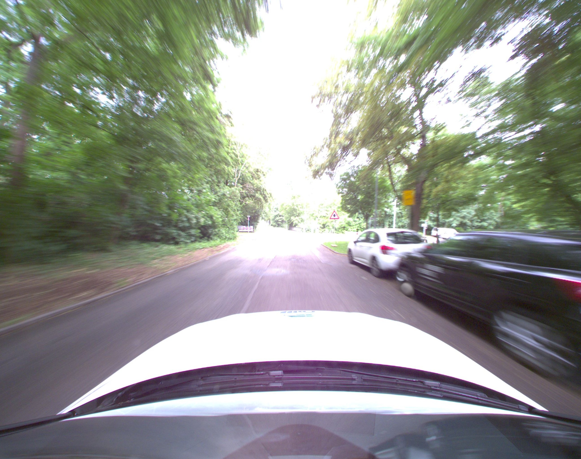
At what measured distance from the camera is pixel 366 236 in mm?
7762

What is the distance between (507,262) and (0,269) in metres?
9.84

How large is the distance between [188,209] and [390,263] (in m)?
13.0

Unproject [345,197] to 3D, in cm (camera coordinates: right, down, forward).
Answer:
(527, -318, 2266)

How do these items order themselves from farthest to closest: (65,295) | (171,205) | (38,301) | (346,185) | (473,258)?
(346,185) → (171,205) → (65,295) → (38,301) → (473,258)

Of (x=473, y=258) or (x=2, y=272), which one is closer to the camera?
(x=473, y=258)

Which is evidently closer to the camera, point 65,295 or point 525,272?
point 525,272

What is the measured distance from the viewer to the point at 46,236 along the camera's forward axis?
6912 millimetres

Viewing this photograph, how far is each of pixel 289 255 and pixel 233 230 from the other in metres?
12.7

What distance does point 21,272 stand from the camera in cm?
516

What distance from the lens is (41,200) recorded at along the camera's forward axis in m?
6.92

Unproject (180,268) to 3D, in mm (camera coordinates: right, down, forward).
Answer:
(-4317, 1521, 8239)

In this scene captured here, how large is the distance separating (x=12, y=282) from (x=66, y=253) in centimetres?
279

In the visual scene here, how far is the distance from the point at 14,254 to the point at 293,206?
50.7 meters

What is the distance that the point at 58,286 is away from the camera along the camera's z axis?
4840 millimetres

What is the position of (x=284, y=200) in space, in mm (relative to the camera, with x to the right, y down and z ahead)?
(-2641, -7243, 58340)

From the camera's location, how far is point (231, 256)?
448 inches

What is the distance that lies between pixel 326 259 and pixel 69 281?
856 cm

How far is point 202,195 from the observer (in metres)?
15.2

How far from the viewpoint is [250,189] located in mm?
27825

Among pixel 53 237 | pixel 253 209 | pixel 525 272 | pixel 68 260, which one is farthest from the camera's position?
pixel 253 209

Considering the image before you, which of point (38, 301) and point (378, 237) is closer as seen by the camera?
point (38, 301)

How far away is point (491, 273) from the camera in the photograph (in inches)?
111
